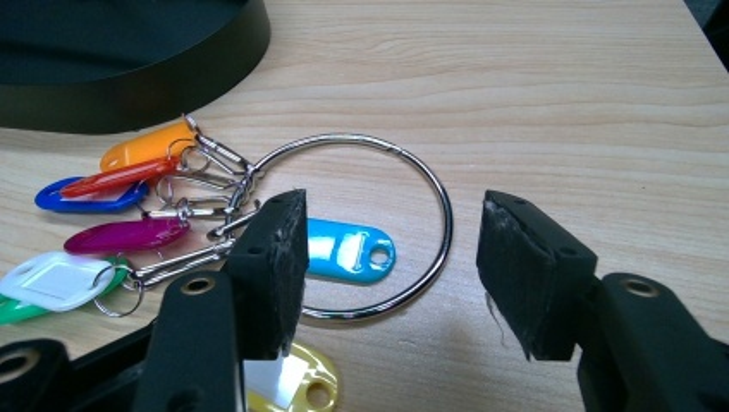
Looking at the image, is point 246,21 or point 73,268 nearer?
point 73,268

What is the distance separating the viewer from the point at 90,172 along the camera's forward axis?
174mm

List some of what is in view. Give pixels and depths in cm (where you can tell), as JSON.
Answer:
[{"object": "blue tag", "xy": [348, 251], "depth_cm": 13.4}, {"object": "large metal key ring", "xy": [391, 225]}]

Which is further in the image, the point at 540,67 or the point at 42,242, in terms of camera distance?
the point at 540,67

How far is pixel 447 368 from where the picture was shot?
0.11 meters

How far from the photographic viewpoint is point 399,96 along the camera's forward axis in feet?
0.62

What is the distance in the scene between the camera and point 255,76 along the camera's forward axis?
20.9 cm

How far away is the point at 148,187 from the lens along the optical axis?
0.16 meters

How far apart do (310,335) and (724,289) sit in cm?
13.6

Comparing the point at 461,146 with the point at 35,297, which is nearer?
the point at 35,297

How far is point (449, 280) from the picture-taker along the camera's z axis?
0.425 ft

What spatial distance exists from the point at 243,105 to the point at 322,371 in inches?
5.54

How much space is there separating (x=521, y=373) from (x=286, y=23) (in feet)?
0.77

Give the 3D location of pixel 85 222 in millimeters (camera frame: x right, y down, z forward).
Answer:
(-117, 7, 156)

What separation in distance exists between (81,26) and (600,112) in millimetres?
324

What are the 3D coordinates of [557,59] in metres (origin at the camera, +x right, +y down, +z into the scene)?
(0.104, -0.079, 0.200)

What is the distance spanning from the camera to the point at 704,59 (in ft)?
0.63

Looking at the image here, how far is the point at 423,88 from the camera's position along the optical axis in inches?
7.58
